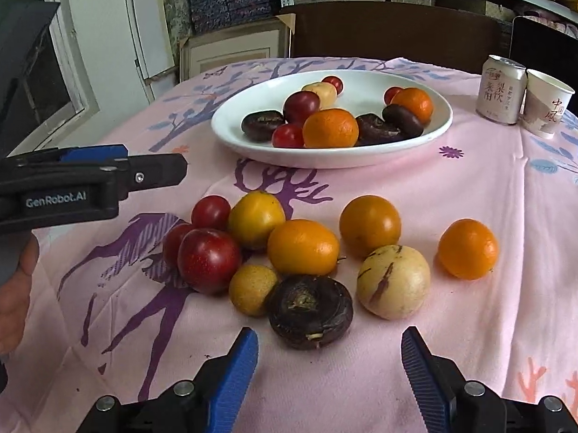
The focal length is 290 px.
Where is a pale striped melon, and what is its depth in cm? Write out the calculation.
Position in the image: (392, 280)
Edge pixels: (377, 316), (409, 246)
Size in pixels = sqrt((409 - 377)^2 + (316 - 246)^2) = 77 px
Physical size ≈ 3.9 cm
Depth = focal length * physical size / size in pixels = 290 * 3.9 / 77 = 14.7 cm
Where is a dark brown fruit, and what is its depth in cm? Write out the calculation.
Position in the image: (310, 311)
Edge pixels: (266, 312), (353, 312)
Size in pixels = 353 - 266 = 87 px
Physical size ≈ 4.4 cm
Depth = focal length * physical size / size in pixels = 290 * 4.4 / 87 = 14.7 cm
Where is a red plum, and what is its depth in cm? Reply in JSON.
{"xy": [209, 260], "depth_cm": 14.9}
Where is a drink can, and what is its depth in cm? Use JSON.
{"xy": [499, 90], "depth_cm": 27.4}
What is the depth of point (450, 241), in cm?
15.5
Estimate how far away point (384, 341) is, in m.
0.14
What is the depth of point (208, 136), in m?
0.30
